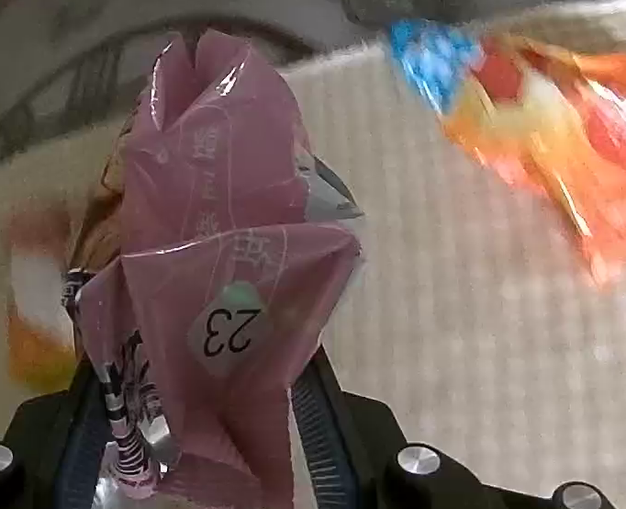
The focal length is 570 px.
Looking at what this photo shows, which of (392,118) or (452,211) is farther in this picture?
(392,118)

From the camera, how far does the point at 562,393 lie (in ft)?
0.66

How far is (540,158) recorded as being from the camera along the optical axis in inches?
7.61

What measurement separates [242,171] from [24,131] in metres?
0.40

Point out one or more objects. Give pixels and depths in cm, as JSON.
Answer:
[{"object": "pink wrapper", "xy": [213, 293], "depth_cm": 9.4}]

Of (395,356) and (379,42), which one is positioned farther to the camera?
(379,42)

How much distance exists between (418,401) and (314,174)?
141 mm

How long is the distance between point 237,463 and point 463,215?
17.1 cm

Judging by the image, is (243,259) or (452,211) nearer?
(243,259)

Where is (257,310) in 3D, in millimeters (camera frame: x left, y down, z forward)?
(9, 10, 97)

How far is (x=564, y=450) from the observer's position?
0.19 meters

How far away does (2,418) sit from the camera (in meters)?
0.30

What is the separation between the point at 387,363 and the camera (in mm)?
234

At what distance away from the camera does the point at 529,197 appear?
0.24 metres

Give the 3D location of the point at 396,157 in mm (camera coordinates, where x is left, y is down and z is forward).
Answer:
(-42, -46, 271)

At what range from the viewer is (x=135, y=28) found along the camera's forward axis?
418 mm

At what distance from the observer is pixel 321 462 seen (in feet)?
0.31

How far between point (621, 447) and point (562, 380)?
1.48 inches
